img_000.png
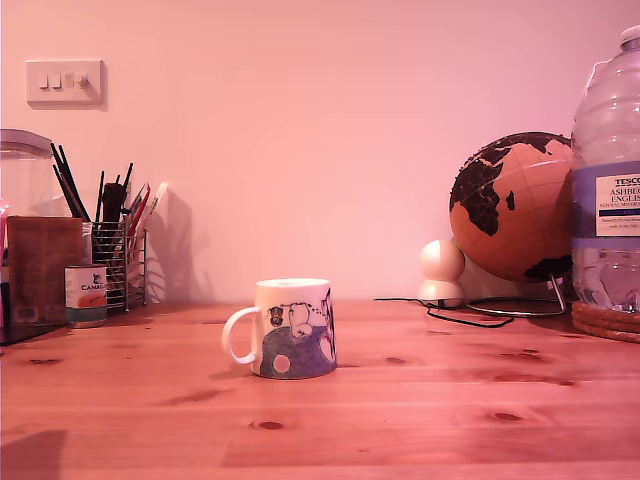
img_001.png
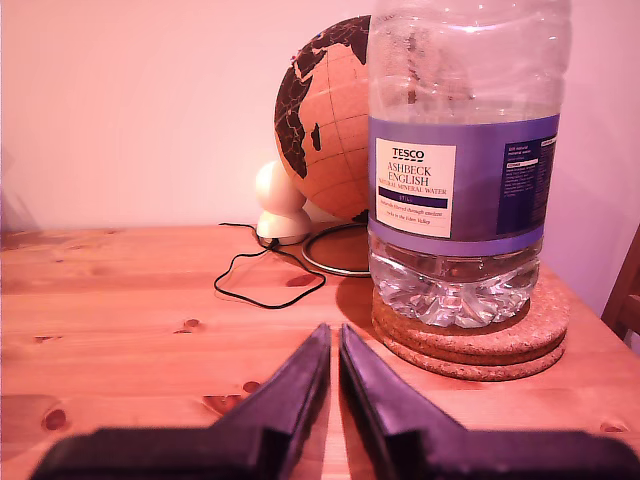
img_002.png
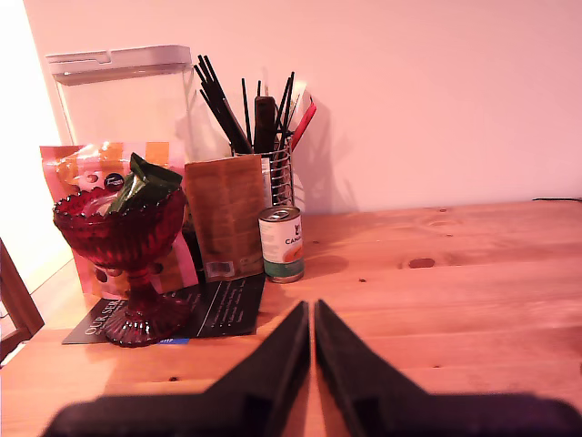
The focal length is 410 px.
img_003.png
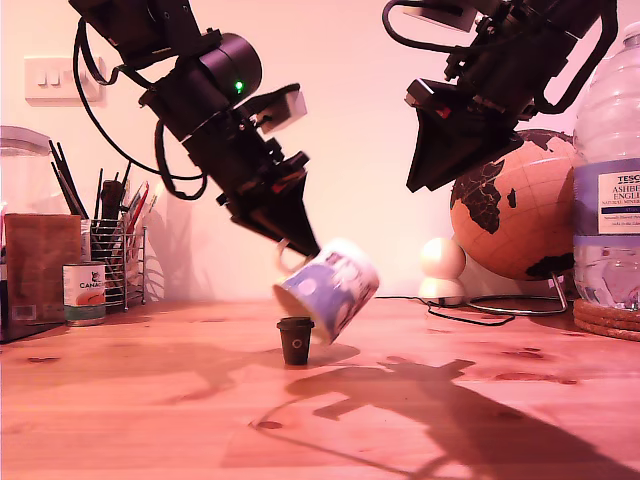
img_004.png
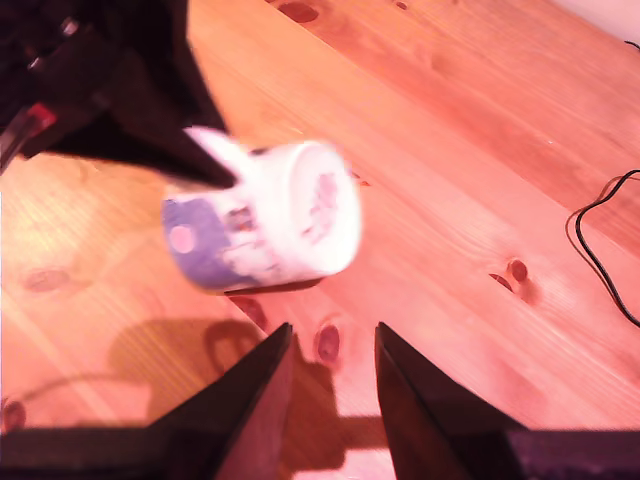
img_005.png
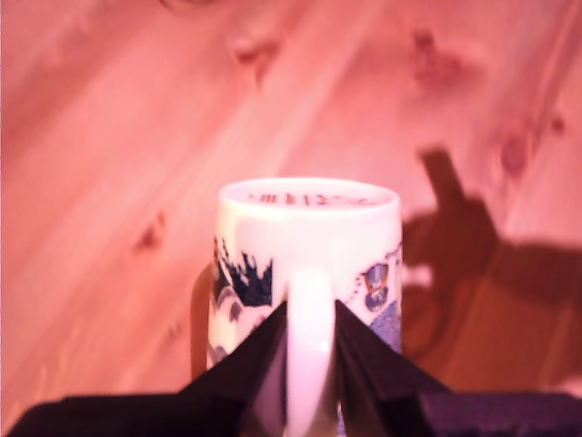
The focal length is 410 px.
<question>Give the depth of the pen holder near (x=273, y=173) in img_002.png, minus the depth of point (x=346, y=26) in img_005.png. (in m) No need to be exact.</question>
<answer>0.25</answer>
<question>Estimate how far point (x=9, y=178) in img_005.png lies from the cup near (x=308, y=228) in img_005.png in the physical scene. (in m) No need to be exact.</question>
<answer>0.22</answer>
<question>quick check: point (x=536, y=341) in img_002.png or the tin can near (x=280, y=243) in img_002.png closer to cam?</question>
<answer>point (x=536, y=341) in img_002.png</answer>
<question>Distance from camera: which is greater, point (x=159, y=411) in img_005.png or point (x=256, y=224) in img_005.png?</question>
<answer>point (x=256, y=224) in img_005.png</answer>
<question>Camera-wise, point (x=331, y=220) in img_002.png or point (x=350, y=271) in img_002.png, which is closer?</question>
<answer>point (x=350, y=271) in img_002.png</answer>
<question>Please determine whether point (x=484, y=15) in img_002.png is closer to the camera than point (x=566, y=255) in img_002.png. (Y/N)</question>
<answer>N</answer>
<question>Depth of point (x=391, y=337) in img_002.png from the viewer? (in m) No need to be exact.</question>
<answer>0.41</answer>
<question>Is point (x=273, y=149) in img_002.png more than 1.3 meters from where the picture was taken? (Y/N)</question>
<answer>N</answer>
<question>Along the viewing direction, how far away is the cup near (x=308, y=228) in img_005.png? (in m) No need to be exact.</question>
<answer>0.12</answer>
